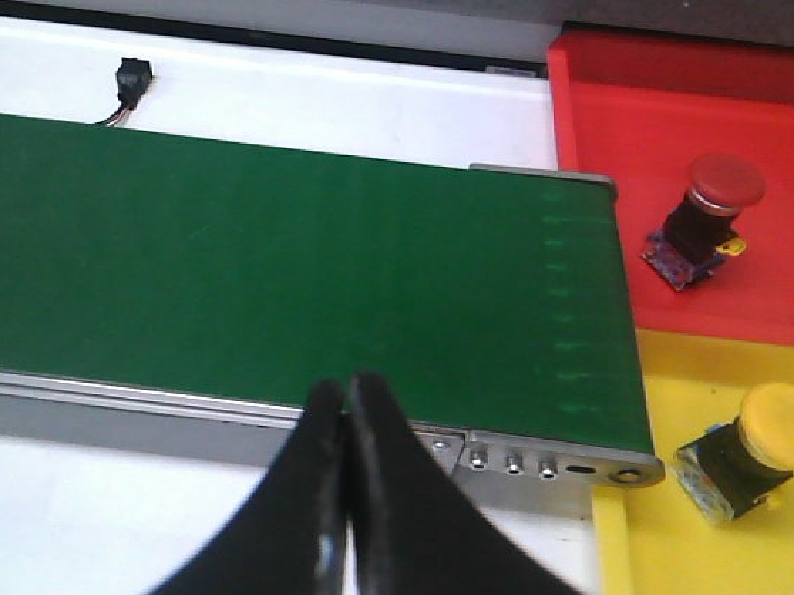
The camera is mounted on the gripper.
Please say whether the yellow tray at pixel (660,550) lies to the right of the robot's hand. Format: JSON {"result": true}
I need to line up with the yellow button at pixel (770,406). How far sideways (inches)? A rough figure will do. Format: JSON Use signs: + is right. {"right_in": 7}
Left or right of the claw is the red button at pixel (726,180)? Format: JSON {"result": "right"}
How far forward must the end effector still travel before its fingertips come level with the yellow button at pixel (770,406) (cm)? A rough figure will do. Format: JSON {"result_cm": 15}
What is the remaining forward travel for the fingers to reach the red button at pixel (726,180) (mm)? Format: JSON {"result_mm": 258}
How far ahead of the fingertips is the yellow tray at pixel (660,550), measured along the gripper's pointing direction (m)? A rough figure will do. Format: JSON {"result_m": 0.16}
